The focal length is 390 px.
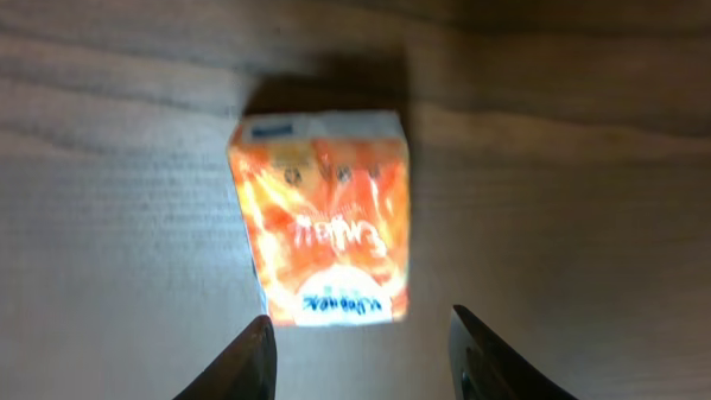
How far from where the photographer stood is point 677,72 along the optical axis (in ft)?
0.449

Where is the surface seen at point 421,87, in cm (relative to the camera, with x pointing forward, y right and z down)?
(12.9, 2.2, -3.8)

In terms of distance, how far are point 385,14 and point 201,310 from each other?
0.139 meters

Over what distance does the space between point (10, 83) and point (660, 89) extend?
21.5 centimetres

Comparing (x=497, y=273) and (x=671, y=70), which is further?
(x=497, y=273)

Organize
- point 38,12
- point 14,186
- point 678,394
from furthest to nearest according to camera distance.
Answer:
point 678,394 → point 14,186 → point 38,12

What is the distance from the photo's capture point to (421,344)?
0.197m

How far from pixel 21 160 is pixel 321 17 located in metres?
0.109

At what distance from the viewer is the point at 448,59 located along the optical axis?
0.125 metres

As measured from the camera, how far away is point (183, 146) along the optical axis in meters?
0.129

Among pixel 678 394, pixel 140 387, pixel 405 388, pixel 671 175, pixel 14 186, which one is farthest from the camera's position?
pixel 678 394

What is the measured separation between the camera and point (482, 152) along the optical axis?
0.144 metres

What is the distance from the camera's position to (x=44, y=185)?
5.13 inches

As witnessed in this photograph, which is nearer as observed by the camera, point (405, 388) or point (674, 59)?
point (674, 59)

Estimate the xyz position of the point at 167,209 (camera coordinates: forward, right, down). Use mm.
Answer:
(141, -69, 3)

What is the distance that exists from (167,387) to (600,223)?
8.68 inches

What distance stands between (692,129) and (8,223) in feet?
0.850

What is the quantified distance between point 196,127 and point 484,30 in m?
0.098

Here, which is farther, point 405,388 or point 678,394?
point 678,394

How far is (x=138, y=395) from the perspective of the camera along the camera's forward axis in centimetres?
19.2

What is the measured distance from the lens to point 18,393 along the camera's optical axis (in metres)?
0.181

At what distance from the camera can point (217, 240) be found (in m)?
0.150

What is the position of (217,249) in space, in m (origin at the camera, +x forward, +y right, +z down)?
(0.152, -0.055, 0.020)
